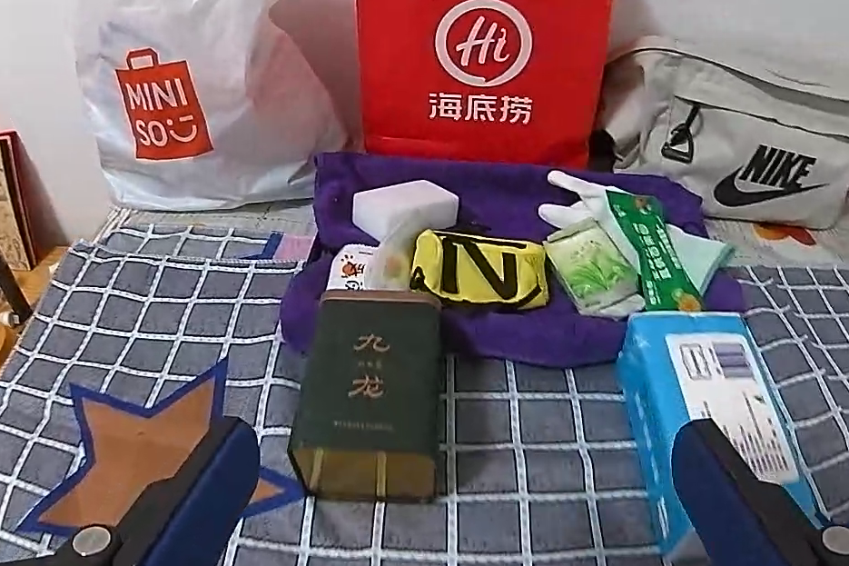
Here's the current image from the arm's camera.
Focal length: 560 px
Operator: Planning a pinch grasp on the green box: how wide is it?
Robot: 3.1 in wide.
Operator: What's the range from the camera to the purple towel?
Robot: 15.0 in.
